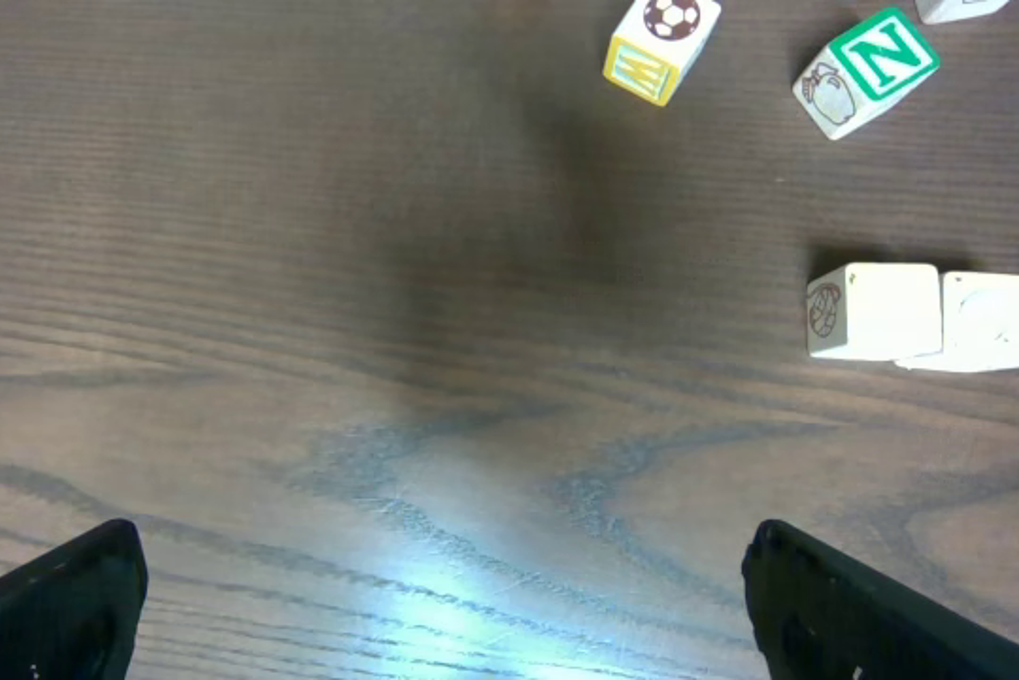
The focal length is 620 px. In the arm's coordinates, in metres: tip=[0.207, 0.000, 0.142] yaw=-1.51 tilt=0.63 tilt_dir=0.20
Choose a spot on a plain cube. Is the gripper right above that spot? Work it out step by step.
Plain cube: at (872, 301)
Going straight down, the gripper lands at: (473, 489)
Error right in the picture: about 0.137 m
Error up in the picture: about 0.067 m
Picture right, in the arm's axes = (cos(yaw), sin(yaw)) = (cos(-1.51), sin(-1.51)) = (0.061, -0.998)
Picture up, in the arm's axes = (-sin(yaw), cos(yaw)) = (0.998, 0.061)
Move = error right * picture right + error up * picture up = 0.137 * (0.061, -0.998) + 0.067 * (0.998, 0.061) = (0.075, -0.133) m
Goal = tip + move = (0.207, 0.000) + (0.075, -0.133) = (0.282, -0.133) m
Length of the move = sqrt(0.075^2 + (-0.133)^2) = 0.153 m
Lined up (within 0.02 m)? 0.153 >= 0.02, so no
